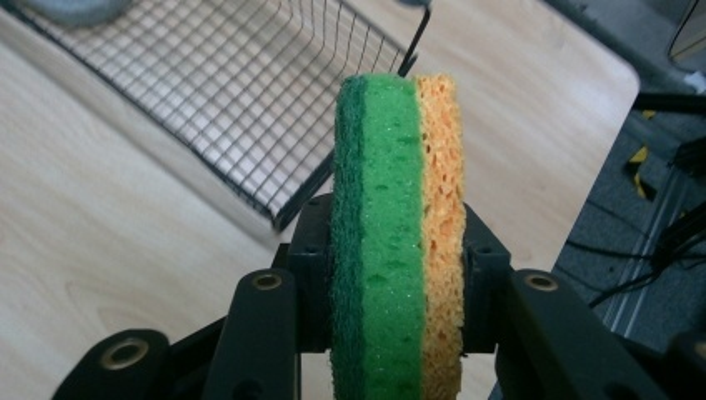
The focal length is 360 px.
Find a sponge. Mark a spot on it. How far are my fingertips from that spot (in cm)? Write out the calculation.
Where the fingertips would meet: pixel (381, 220), depth ≈ 11.2 cm
Sponge: pixel (398, 217), depth ≈ 7.0 cm
Ahead = object depth - fingertip depth = 7.0 - 11.2 = -4.2 cm
Right of the fingertips ≈ 0.0 cm
Down from the fingertips ≈ -0.3 cm
Total distance = √(ahead² + right² + down²) = √((-4.2)² + 0.0² + (-0.3)²) = 4.2 cm
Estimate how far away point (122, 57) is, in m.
0.285
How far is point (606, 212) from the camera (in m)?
1.105
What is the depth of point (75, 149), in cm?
26.5
